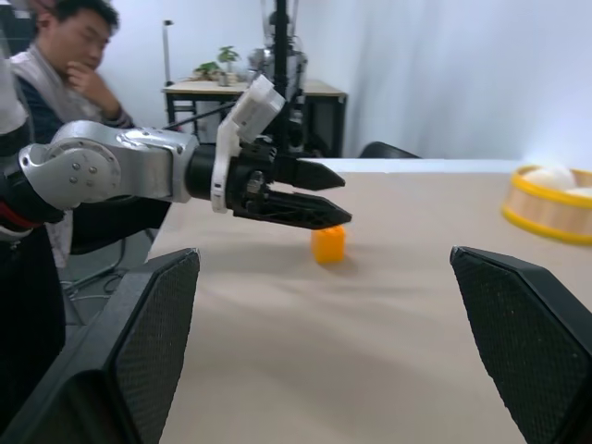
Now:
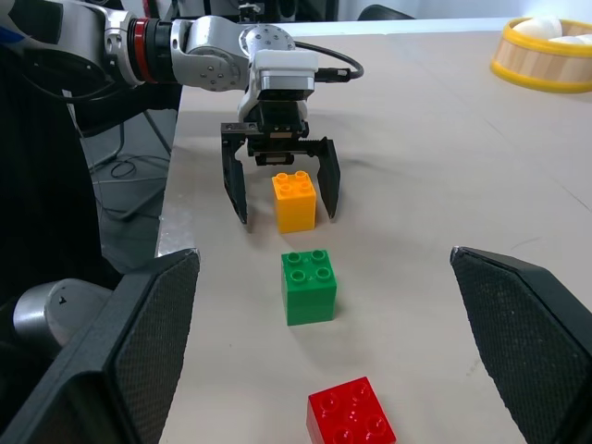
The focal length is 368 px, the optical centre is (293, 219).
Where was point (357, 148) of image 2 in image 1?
[352, 320]
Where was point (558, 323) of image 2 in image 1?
on the gripper
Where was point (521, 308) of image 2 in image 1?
on the gripper
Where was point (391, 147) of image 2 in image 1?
[395, 320]
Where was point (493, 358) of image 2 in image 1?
on the gripper
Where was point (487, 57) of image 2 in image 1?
[496, 201]
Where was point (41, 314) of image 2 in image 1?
out of view
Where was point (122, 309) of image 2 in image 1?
on the gripper
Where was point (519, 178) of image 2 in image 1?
hidden
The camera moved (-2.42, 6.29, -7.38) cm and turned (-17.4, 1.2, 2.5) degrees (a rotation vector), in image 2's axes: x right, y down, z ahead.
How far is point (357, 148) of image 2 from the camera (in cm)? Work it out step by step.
Match in image 1: (352, 320)
Lens distortion: small
Without the rotation = (352, 320) rotated by (17.4, -1.2, -2.5) degrees = (344, 203)
Disparity in y = 203 - 148 = 55 px
Pixels from centre = 203 - 219 = -16 px
Depth = (focal length * move down - pixels from centre * move ahead) / disparity = (368 * 6.29 - (-16) * (-7.38)) / 55 = (2314.72 - 118.08) / 55 = 2196.64 / 55 = 39.9 cm
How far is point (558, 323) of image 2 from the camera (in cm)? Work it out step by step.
Match in image 1: it moves with the camera, so can't triangulate
Estimated depth ~ 6.4 cm
